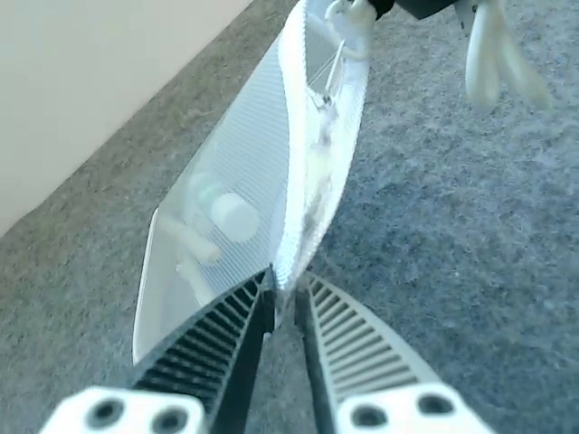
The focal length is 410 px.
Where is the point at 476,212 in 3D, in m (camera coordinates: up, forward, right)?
(0.002, 0.214, 0.098)

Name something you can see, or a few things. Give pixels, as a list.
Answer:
- white tube (233, 217)
- pouch (236, 154)

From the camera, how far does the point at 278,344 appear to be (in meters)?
0.226

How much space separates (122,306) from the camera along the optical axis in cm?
29.8

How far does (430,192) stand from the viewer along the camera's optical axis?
0.763ft

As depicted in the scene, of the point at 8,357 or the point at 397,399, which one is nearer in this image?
the point at 397,399

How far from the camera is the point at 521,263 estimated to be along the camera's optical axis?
7.57 inches

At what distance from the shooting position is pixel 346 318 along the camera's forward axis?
0.342 ft

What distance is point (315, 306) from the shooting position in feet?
0.363

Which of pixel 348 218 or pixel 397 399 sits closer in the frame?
pixel 397 399

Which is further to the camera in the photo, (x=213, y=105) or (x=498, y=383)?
(x=213, y=105)

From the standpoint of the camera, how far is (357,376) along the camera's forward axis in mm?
86

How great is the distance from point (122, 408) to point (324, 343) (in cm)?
4.5

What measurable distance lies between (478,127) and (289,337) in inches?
6.42

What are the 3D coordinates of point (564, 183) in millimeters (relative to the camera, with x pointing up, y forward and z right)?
(16, 202, 135)

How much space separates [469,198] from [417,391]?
6.52 inches

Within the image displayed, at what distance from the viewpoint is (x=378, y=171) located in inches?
10.07

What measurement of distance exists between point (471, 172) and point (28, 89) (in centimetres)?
41.4
